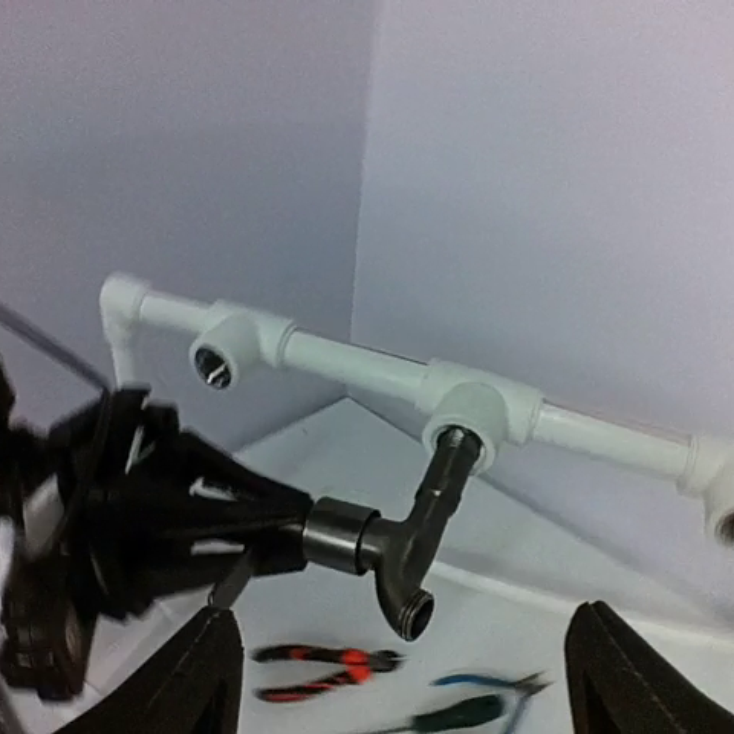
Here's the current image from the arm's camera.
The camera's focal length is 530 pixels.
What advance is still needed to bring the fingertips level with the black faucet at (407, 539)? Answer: 8.7 cm
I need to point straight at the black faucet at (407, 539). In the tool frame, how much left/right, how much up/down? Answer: right 0.1 cm, then down 5.9 cm
